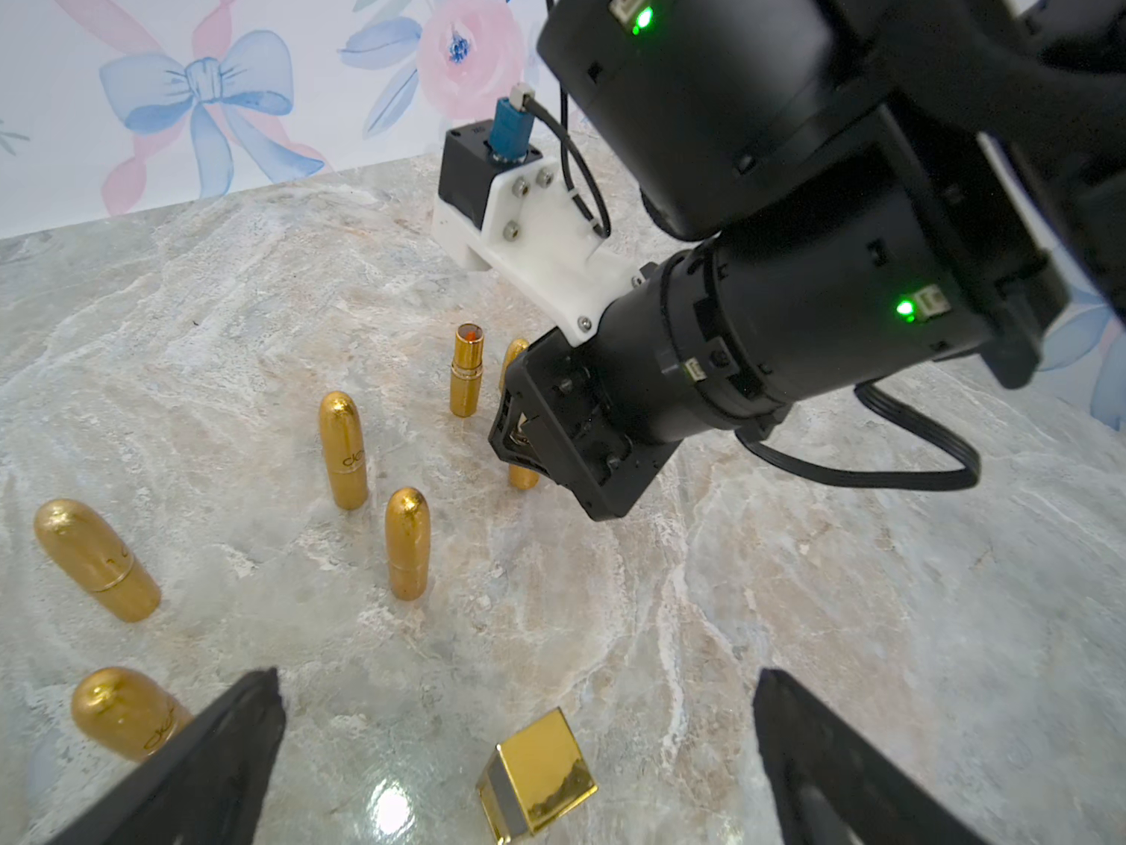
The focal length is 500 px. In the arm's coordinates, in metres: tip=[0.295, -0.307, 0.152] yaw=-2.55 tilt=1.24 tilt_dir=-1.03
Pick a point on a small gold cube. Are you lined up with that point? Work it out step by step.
Small gold cube: at (538, 770)
Going straight down, the gripper lands at: (471, 810)
Error right in the picture ≈ 0.015 m
Error up in the picture ≈ -0.001 m
Picture right, in the arm's axes = (cos(yaw), sin(yaw)) = (cos(-2.55), sin(-2.55)) = (-0.830, -0.558)
Picture up, in the arm's axes = (-sin(yaw), cos(yaw)) = (0.558, -0.830)
Move = error right × picture right + error up × picture up = 0.015 × (-0.830, -0.558) + (-0.001) × (0.558, -0.830) = (-0.013, -0.008) m
Goal = tip + move = (0.295, -0.307) + (-0.013, -0.008) = (0.282, -0.315) m
Distance to move = √((-0.013)² + (-0.008)²) = 0.015 m
Lined up (within 0.02 m)? 0.015 < 0.02, so yes
